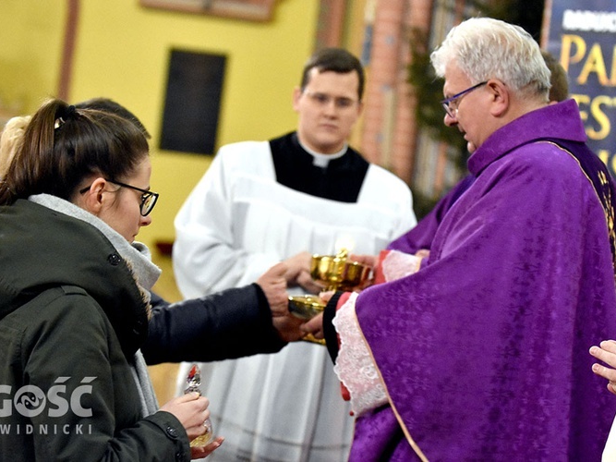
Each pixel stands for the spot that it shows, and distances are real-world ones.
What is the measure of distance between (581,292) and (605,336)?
13cm

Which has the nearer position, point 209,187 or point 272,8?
point 209,187

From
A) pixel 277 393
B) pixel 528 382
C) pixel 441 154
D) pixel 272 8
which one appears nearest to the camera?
pixel 528 382

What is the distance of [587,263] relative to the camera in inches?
101

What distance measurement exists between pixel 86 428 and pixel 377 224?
8.00 feet

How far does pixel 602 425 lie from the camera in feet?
8.34

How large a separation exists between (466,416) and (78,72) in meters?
8.60

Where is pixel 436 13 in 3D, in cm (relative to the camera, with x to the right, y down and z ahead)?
(100, -170, 734)

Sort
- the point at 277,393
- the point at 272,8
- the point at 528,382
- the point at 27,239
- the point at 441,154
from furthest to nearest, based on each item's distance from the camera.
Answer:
the point at 272,8 > the point at 441,154 > the point at 277,393 > the point at 528,382 > the point at 27,239

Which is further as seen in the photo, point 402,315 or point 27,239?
point 402,315

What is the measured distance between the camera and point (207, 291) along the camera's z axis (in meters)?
3.86

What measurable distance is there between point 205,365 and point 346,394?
1340 mm

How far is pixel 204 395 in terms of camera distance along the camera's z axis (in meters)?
3.82

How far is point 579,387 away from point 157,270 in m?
1.23

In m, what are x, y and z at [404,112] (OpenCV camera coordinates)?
(0.76, -0.94, 7.41)

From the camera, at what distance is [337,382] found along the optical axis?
380 cm

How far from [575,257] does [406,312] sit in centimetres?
47

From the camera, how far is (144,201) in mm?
2013

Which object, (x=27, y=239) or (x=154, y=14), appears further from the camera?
(x=154, y=14)

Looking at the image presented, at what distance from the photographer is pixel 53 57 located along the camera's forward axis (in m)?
10.2

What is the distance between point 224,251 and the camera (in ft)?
12.5

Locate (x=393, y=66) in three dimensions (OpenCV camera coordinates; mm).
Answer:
(700, -1344, 7642)

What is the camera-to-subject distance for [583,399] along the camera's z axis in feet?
8.37
